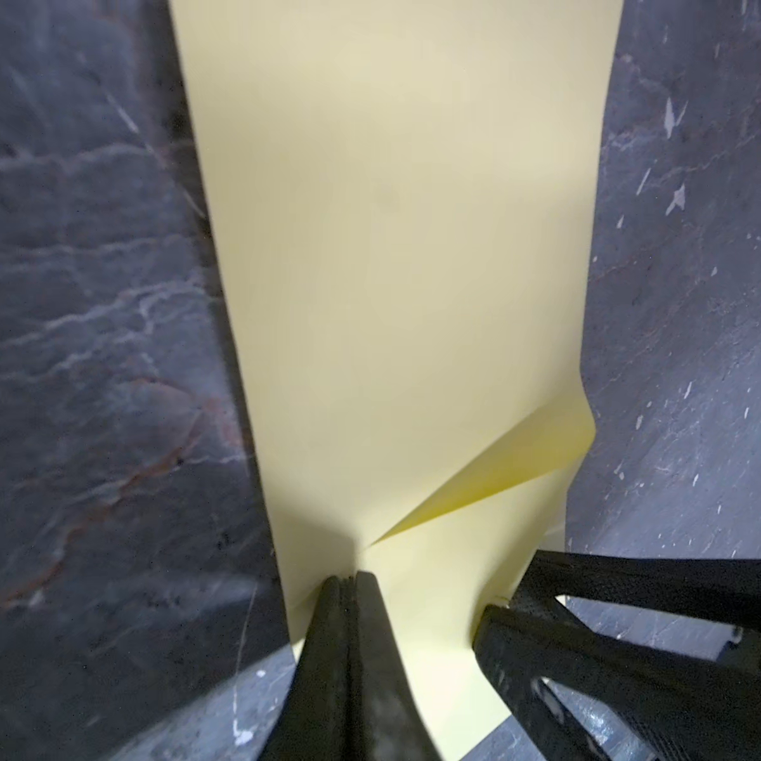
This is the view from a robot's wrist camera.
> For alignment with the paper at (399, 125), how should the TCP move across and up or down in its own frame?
Move 0.4 inches right and 3.5 inches up.
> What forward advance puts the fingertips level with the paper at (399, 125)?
Roughly 0.8 inches ahead of the tips.
